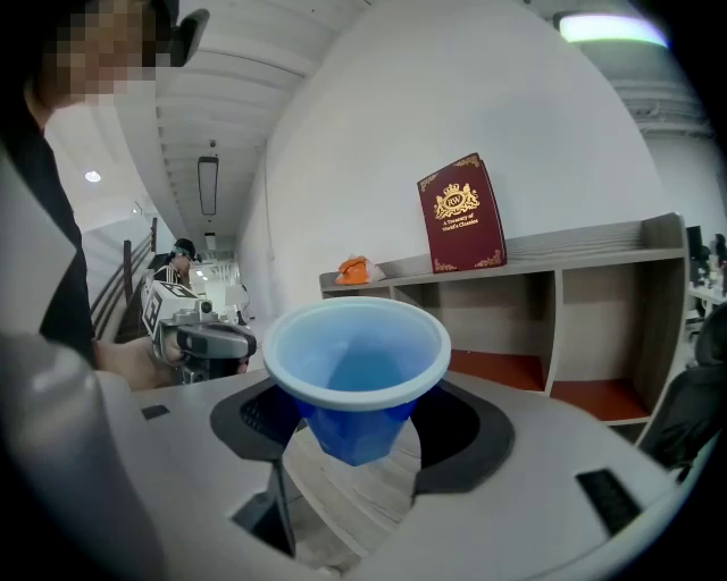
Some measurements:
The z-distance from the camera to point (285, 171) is 105.8 cm.
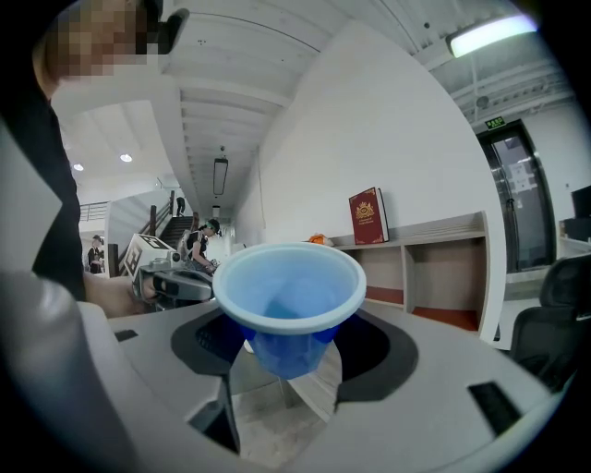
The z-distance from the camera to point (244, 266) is 7.9 cm.
